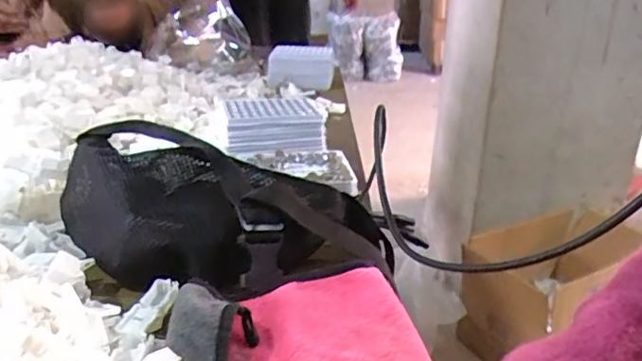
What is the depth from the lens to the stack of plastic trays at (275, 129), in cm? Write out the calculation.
Edges: (227, 126), (324, 121)
Real span parallel to the image plane ≈ 12.5 cm
Apparent span = √((324 - 227)² + (126 - 121)²) = 97 px
Focal length ≈ 560 px
Distance = focal length × real span / apparent span = 560 × 12.5 / 97 = 72.2 cm
